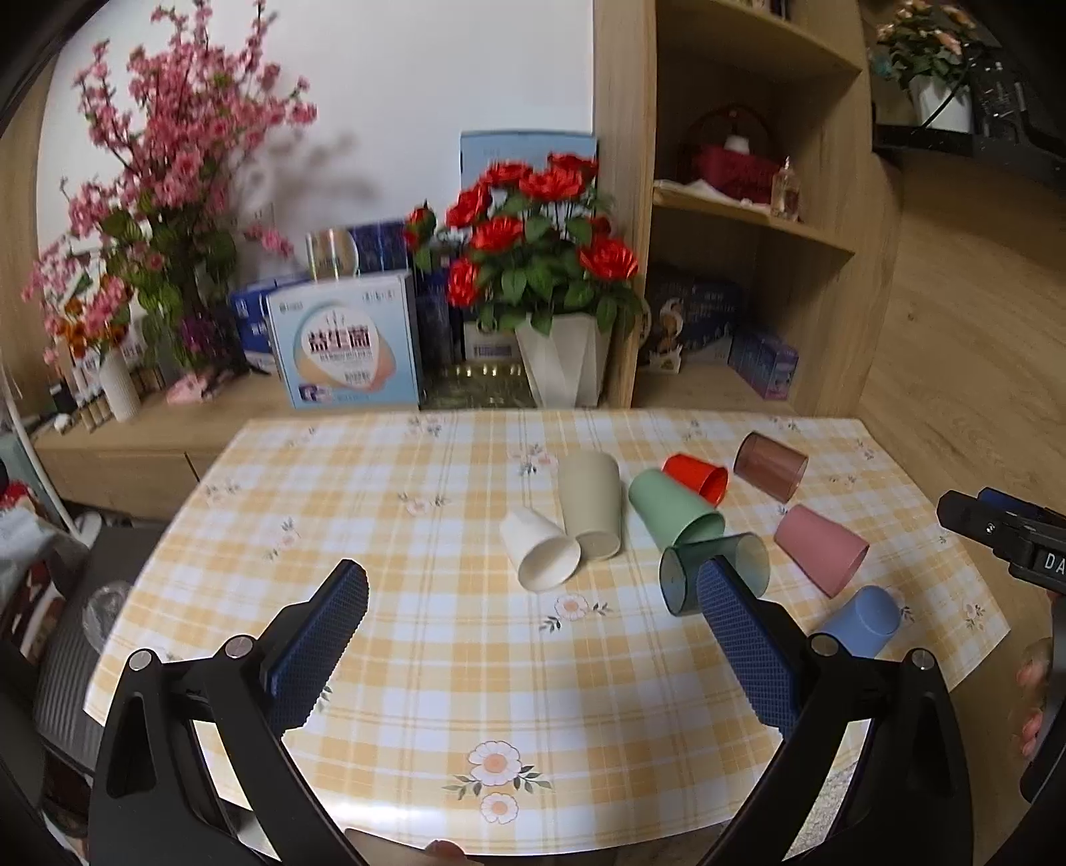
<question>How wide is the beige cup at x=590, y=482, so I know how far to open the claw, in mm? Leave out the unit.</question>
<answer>62</answer>
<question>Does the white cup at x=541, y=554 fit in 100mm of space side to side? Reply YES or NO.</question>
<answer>YES</answer>
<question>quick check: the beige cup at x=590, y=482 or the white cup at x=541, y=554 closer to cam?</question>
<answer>white cup</answer>
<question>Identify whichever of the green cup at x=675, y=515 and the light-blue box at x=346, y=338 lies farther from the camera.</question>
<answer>light-blue box</answer>
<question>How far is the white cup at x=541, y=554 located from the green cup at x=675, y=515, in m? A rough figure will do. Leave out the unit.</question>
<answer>0.14</answer>
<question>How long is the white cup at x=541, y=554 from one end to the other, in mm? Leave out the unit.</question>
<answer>86</answer>
